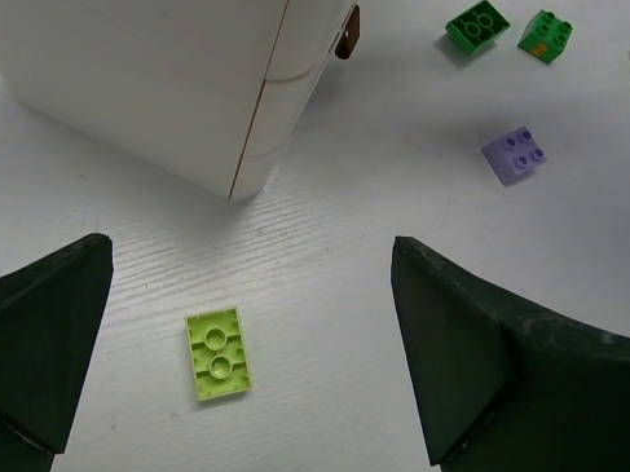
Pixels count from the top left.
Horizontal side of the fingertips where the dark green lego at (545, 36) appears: right
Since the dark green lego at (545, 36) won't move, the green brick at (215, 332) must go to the right in the image to meet it.
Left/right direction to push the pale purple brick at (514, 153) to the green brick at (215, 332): left.
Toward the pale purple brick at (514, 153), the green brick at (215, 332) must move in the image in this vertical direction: up.
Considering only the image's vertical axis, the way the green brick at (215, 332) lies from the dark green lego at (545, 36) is down.
